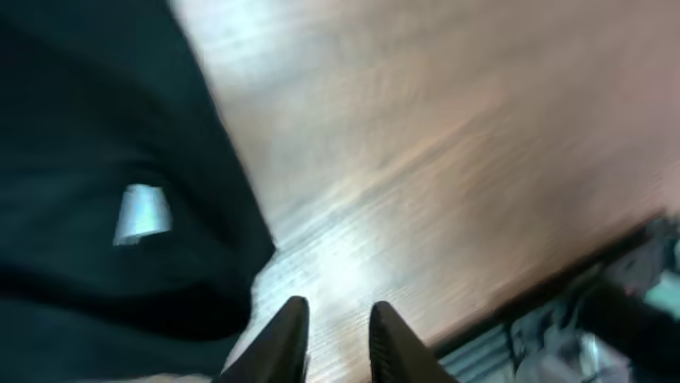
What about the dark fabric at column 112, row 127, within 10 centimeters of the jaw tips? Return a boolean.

False

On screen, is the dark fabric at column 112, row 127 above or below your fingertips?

Above

